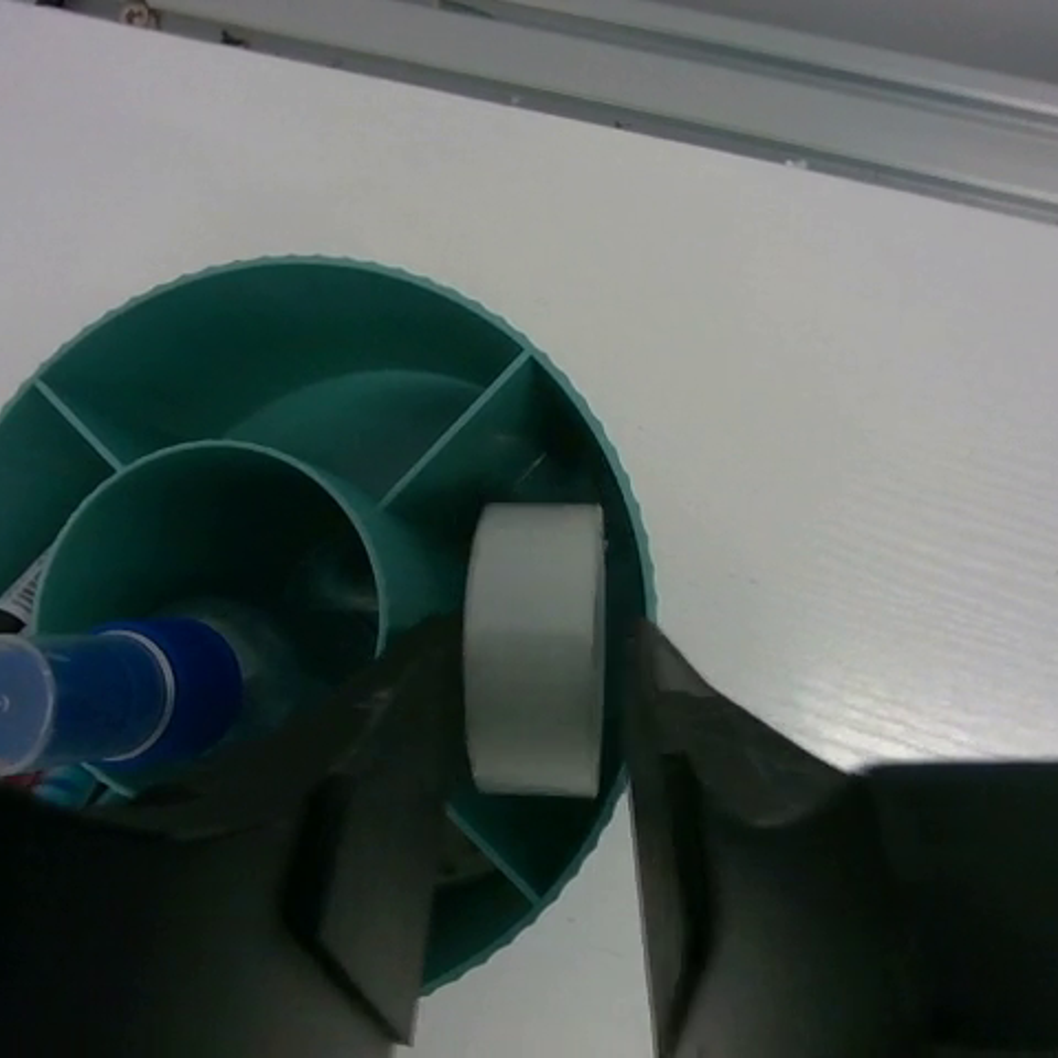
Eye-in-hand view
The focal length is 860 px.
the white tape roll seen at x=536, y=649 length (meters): 0.051
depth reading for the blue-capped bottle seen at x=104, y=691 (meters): 0.111
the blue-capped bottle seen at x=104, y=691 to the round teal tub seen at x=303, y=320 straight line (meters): 0.100
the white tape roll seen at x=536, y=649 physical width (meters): 0.023
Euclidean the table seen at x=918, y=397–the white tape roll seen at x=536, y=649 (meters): 0.166
